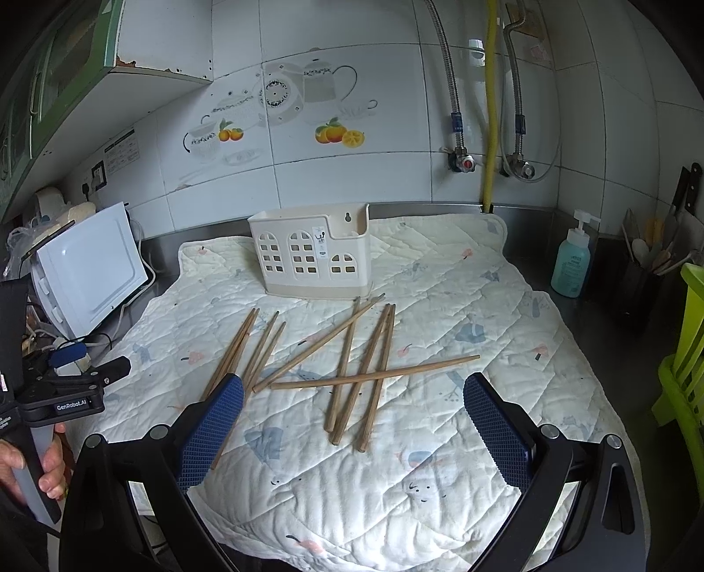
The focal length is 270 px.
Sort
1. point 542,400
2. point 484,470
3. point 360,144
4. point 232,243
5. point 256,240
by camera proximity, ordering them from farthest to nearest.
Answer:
point 232,243 > point 360,144 > point 256,240 > point 542,400 > point 484,470

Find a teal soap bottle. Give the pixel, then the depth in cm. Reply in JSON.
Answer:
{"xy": [571, 265], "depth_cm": 36.7}

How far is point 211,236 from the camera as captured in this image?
1.963 feet

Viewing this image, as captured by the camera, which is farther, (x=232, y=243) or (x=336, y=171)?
(x=232, y=243)

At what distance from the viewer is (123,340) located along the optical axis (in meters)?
0.39

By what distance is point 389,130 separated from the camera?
46.7 centimetres

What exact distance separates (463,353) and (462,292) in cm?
15.0

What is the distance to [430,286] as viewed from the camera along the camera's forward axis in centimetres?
45.6

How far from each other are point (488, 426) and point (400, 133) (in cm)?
54.5

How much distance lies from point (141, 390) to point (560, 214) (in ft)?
2.84

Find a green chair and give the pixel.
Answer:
(686, 352)

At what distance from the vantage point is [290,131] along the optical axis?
480mm

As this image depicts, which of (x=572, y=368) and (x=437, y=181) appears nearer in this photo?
(x=572, y=368)

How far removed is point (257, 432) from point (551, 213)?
701 mm

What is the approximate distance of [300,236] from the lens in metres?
0.40

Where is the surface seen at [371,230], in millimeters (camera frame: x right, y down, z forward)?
(42, -142, 550)

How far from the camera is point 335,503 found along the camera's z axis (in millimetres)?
175

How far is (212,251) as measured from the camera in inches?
23.64

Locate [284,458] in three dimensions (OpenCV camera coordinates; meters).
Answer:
(-0.062, 0.148, 0.216)
